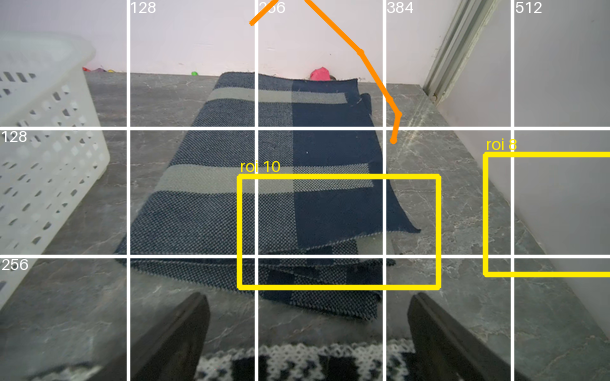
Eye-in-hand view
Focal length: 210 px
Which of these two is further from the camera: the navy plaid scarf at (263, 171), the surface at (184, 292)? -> Probably the navy plaid scarf at (263, 171).
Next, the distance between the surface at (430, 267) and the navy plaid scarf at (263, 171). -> Roughly 0.172m in a straight line.
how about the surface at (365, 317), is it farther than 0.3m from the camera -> No.
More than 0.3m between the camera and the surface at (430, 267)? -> No.
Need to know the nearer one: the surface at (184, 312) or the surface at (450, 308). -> The nearer one is the surface at (184, 312).
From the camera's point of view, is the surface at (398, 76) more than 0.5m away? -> No.
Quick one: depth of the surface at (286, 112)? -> Maybe 0.280m.
